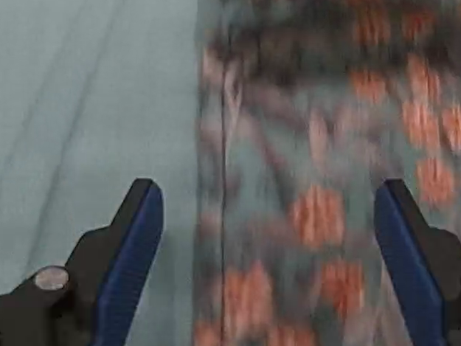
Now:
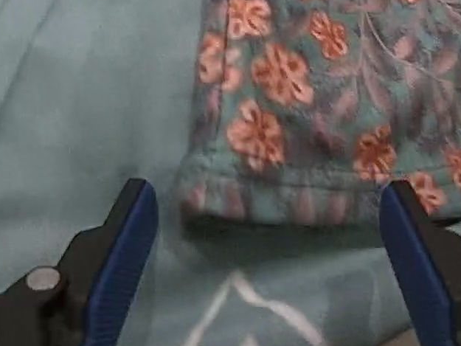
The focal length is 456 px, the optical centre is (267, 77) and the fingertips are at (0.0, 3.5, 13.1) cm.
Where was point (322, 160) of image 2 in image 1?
out of view
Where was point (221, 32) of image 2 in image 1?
[217, 322]
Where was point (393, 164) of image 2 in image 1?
out of view
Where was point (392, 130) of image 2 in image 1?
out of view
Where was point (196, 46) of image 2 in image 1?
[190, 335]
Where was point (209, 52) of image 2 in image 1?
out of view
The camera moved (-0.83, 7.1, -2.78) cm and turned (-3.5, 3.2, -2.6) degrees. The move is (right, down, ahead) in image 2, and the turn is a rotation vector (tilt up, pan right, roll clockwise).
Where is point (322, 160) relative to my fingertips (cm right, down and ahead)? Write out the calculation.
Match in image 1: out of view, so can't triangulate
Estimated depth ≈ 13.1 cm
Right of the camera = (x - centre x) · depth / focal length = (322 - 267) · 13.1 / 456 = 1.6 cm
Down from the camera = (y - centre y) · depth / focal length = (160 - 77) · 13.1 / 456 = 2.4 cm
From the fingertips = (right, down, depth) - fingertips = (1.6, 2.4, 13.1) - (0.0, 3.5, 13.1) = (1.6, -1.1, 0.0) cm
Between the fingers? maybe
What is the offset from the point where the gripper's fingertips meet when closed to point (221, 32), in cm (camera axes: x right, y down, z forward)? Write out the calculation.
Match in image 1: (217, 322)
Lens distortion: too large to triangulate
Estimated depth ≈ 14.1 cm
Right of the camera = (x - centre x) · depth / focal length = (221 - 267) · 14.1 / 456 = -1.4 cm
Down from the camera = (y - centre y) · depth / focal length = (32 - 77) · 14.1 / 456 = -1.4 cm
From the fingertips = (right, down, depth) - fingertips = (-1.4, -1.4, 14.1) - (0.0, 3.5, 13.1) = (-1.4, -4.9, 1.0) cm
Between the fingers? no
